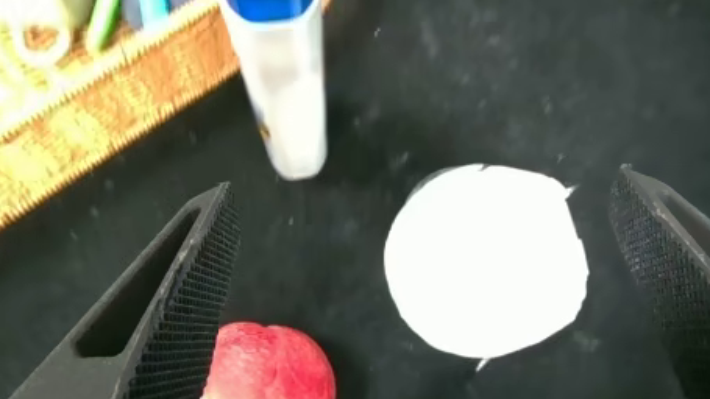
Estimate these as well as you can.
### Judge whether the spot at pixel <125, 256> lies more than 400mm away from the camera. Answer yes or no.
No.

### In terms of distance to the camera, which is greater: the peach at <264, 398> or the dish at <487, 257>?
The dish.

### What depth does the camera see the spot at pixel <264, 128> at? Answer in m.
0.246m.

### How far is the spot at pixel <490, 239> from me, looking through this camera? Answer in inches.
10.2in.

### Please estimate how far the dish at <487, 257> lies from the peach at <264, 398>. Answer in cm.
12.9cm.

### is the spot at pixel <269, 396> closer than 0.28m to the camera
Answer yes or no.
Yes.

